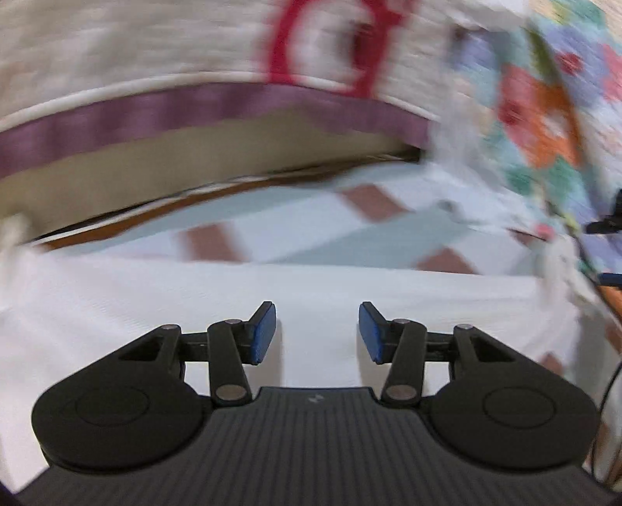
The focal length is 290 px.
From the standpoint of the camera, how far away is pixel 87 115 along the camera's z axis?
18.8 centimetres

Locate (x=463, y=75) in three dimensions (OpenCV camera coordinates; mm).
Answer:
(217, -254, 325)

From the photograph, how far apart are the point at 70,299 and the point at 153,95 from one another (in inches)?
7.94

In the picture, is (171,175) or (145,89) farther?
(171,175)

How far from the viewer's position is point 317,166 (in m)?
0.397

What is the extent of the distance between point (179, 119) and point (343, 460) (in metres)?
0.309

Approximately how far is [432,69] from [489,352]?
0.400 m

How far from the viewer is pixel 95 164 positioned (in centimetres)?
22.7

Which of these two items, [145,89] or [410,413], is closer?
[410,413]

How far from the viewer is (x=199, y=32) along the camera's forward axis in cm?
20.3

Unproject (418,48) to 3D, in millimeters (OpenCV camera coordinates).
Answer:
(146, -282, 313)

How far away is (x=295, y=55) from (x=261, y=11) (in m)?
0.062

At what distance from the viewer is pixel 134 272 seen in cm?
21.6

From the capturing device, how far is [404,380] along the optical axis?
0.221ft

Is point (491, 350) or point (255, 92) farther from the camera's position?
point (255, 92)

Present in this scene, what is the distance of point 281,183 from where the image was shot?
350mm

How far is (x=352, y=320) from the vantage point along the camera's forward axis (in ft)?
0.732

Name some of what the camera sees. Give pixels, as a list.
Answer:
- purple band (194, 108)
